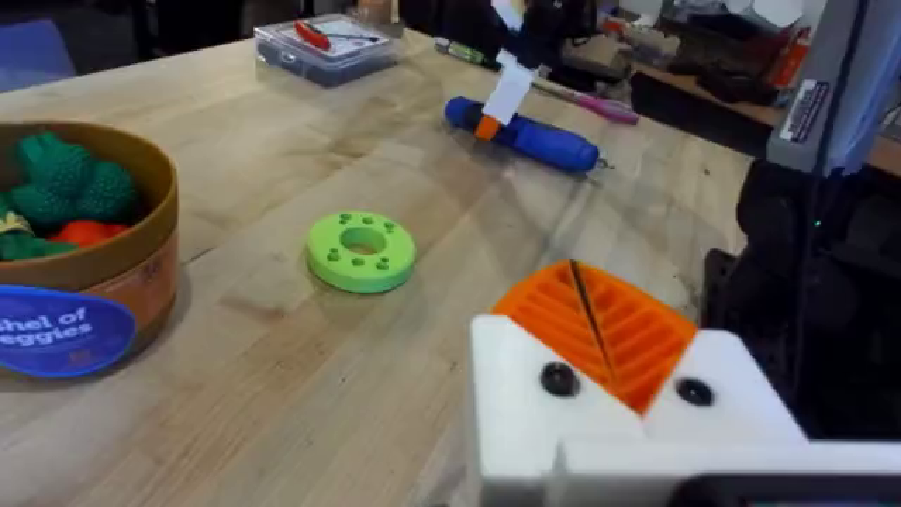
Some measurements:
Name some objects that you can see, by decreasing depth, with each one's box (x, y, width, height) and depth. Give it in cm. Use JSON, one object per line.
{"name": "green marker", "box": [434, 37, 67, 33], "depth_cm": 93.6}
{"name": "red tool", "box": [294, 21, 37, 30], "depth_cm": 71.0}
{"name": "clear plastic box", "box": [255, 14, 142, 73], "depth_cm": 70.2}
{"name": "blue electric screwdriver", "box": [445, 97, 155, 76], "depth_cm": 63.1}
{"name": "green ring", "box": [307, 211, 110, 82], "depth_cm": 40.6}
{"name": "green toy vegetable", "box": [7, 132, 130, 99], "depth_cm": 29.1}
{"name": "red toy vegetable", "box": [49, 220, 78, 28], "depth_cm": 29.1}
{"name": "brown basket", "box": [0, 123, 179, 233], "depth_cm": 27.1}

